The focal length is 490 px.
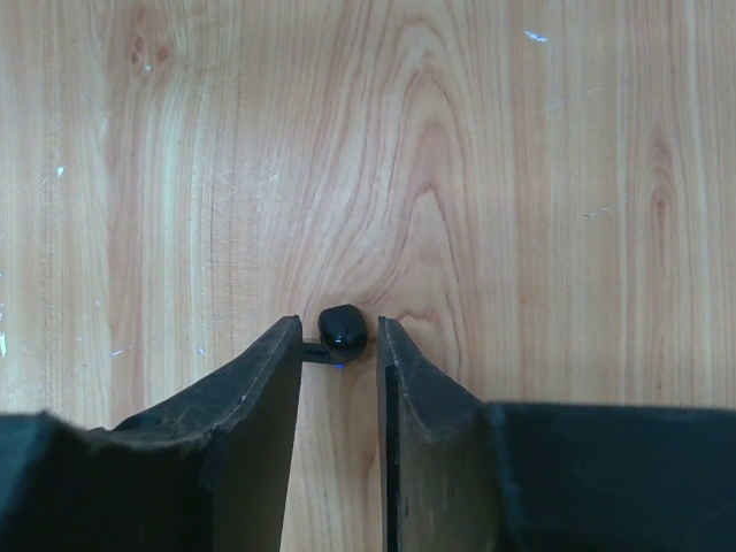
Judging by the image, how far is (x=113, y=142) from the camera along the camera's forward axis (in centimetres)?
17.9

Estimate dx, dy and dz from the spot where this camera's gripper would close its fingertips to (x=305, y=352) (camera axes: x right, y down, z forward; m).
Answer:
(-0.010, 0.008, 0.011)

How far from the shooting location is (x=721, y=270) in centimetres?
14.3

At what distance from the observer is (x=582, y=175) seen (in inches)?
5.93

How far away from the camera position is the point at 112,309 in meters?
0.176

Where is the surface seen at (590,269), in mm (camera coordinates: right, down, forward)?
(67, -2, 149)

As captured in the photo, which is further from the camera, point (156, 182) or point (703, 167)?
point (156, 182)

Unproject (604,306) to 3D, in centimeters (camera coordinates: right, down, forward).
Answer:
(7.0, 0.9, 14.8)

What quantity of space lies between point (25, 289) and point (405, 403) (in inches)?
6.67

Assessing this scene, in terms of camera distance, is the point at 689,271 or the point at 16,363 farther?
the point at 16,363

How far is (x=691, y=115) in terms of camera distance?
14.6 centimetres

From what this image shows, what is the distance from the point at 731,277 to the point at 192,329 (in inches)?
6.64

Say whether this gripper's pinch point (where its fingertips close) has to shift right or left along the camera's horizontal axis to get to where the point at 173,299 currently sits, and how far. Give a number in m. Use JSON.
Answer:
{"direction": "left", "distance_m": 0.058}

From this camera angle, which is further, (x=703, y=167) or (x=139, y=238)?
(x=139, y=238)

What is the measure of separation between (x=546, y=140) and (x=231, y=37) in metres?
0.113

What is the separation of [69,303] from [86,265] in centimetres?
1.6

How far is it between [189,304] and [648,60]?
0.166 metres

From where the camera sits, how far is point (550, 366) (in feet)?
0.494

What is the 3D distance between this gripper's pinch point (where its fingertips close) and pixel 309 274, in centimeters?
2.5

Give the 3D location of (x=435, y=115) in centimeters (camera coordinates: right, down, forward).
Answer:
(2.2, -5.2, 15.9)

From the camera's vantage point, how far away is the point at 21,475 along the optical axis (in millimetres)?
32

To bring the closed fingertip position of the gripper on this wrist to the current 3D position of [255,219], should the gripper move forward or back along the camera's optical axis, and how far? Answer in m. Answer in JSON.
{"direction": "forward", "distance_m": 0.019}

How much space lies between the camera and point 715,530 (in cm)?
3.0

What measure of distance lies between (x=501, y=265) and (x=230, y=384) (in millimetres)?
94

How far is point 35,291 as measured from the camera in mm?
182
